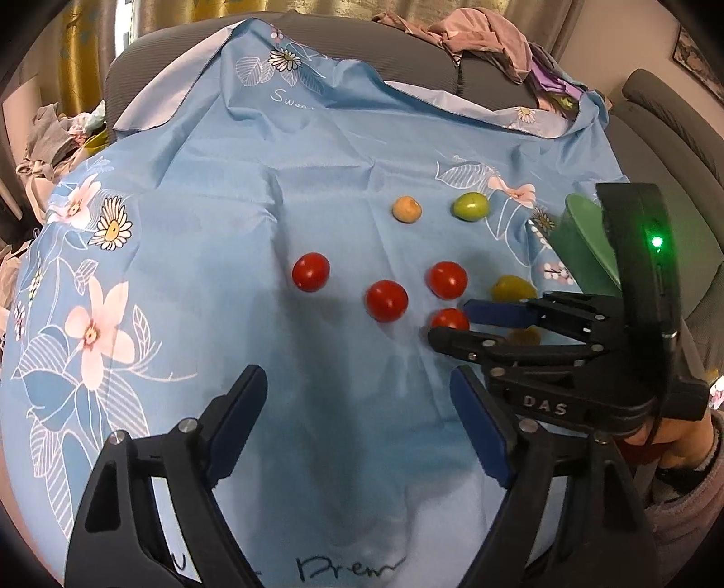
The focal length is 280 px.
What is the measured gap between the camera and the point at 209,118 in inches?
12.27

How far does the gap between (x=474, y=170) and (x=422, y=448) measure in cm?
32.6

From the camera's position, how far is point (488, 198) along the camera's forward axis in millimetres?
306

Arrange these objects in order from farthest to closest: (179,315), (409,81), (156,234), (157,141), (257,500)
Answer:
(409,81), (157,141), (156,234), (179,315), (257,500)

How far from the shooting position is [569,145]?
1.750 feet

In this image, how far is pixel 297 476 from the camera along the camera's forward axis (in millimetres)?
127

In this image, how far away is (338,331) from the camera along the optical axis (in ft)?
0.62

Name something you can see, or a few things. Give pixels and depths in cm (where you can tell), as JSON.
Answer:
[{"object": "floral cloth", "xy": [344, 149], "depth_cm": 26.9}, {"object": "green indicator light", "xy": [656, 242]}]

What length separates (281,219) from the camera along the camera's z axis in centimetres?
23.3

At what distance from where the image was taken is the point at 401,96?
1.486ft

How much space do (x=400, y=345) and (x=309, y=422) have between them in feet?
0.27

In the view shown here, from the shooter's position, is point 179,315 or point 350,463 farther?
point 179,315

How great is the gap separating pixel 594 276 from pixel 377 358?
23.3cm

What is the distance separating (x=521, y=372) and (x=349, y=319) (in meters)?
0.12

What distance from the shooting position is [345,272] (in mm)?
219

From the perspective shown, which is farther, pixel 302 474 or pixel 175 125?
pixel 175 125

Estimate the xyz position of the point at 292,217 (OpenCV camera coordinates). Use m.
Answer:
(-0.064, -0.071, 0.241)

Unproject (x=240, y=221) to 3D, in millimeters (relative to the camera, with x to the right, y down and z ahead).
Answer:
(-92, -56, 189)
